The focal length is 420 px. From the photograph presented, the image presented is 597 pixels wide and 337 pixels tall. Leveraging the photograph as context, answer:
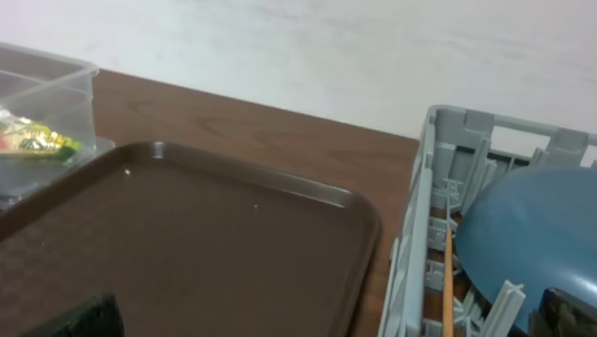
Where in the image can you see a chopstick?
(446, 319)

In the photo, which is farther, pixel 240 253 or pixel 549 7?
pixel 549 7

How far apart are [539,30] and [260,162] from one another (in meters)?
0.38

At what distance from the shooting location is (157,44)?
68.8 cm

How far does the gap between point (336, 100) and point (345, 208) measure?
0.24 meters

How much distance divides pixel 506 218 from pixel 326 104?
39.3 cm

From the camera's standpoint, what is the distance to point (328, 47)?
598 millimetres

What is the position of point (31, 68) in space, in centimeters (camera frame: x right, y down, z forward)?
(-29.0, -10.9, 47.1)

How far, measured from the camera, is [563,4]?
1.590ft

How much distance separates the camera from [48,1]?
0.72m

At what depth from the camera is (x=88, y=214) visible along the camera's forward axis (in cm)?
39.1

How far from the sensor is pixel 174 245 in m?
0.36

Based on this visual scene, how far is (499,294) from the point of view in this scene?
0.753 feet

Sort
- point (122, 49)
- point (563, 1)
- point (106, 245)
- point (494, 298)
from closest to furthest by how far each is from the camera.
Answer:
point (494, 298) < point (106, 245) < point (563, 1) < point (122, 49)

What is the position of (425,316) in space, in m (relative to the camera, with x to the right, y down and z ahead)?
(0.096, 0.112, 0.310)

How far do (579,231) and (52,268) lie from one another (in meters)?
0.37

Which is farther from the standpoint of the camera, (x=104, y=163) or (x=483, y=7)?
(x=483, y=7)

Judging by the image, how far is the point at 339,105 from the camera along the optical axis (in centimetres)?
62.9
